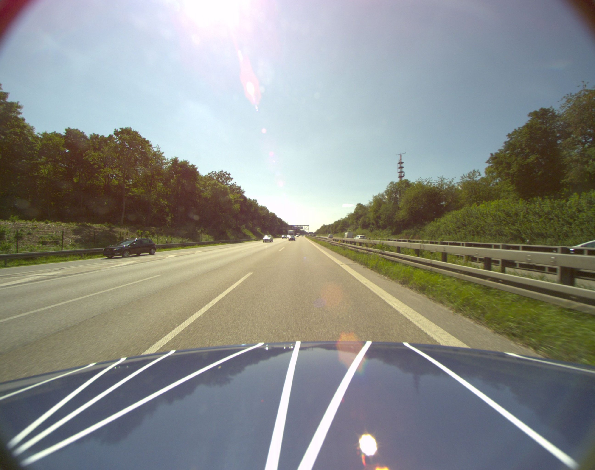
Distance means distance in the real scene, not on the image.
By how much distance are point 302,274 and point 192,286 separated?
4.17 metres

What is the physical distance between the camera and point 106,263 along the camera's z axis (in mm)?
14478

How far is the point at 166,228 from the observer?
37965 millimetres

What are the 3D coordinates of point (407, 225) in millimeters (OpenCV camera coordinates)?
(30824, -3300, 59221)

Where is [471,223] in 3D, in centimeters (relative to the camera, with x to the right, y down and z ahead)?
(2644, -212, 3190)

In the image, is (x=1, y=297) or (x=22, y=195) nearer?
(x=1, y=297)

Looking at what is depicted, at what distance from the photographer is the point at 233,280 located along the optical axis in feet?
25.6

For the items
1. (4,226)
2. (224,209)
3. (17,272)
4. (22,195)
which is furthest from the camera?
(224,209)

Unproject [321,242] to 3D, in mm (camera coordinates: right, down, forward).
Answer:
(3538, 761, 32440)

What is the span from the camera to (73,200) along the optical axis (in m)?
40.3

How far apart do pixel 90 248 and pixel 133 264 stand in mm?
11620

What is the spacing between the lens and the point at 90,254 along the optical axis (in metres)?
19.7

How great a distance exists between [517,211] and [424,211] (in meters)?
21.8

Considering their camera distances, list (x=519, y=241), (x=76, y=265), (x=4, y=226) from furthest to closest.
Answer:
(x=519, y=241) → (x=4, y=226) → (x=76, y=265)

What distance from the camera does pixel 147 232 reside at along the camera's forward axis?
29436 mm

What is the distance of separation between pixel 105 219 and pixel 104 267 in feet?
111

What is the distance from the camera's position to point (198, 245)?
32750 millimetres

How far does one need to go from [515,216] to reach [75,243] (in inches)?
1959

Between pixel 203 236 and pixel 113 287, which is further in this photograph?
pixel 203 236

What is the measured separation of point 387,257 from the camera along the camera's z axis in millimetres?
8447

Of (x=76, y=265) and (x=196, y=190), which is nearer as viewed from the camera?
(x=76, y=265)

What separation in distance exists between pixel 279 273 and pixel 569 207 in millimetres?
32491

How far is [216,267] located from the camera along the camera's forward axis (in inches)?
437
